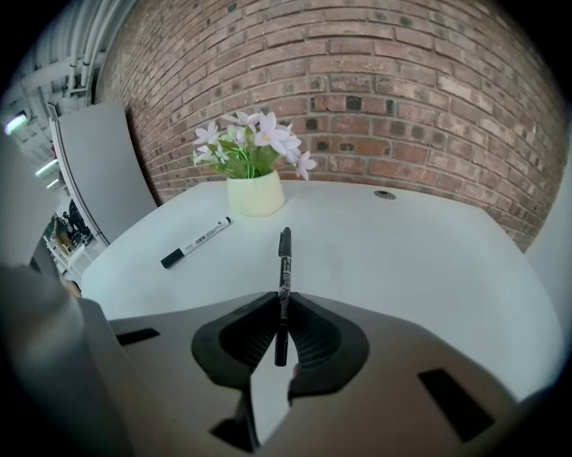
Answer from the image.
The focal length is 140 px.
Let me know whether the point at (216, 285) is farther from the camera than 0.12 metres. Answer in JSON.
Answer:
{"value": true}
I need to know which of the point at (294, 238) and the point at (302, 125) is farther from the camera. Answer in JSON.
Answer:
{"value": "point at (302, 125)"}
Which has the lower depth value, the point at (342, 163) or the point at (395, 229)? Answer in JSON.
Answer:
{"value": "point at (395, 229)"}
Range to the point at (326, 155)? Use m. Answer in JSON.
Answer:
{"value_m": 0.394}
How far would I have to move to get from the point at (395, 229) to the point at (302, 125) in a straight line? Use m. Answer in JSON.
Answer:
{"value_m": 0.383}
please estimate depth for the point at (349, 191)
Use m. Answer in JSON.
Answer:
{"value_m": 0.356}
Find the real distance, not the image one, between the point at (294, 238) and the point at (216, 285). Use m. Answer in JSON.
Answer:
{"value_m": 0.135}
